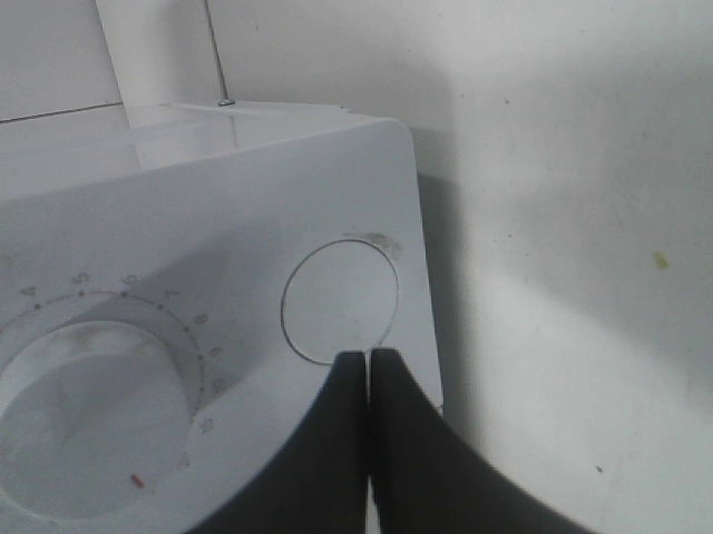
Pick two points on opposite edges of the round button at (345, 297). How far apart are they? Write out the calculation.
Real size ≈ 3.5 cm
Edge pixels: (280, 321), (399, 278)
Size in the image = sqrt((399 - 280)^2 + (321 - 278)^2) = 127 px
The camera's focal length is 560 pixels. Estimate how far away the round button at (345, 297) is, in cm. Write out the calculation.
Depth = focal length * real size / size in the image = 560 * 3.5 / 127 = 15.4 cm
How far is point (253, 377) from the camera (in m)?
0.142
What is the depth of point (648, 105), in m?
0.103
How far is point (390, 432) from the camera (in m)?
0.086
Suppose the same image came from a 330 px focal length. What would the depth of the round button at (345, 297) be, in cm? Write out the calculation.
Depth = focal length * real size / size in the image = 330 * 3.5 / 127 = 9.1 cm
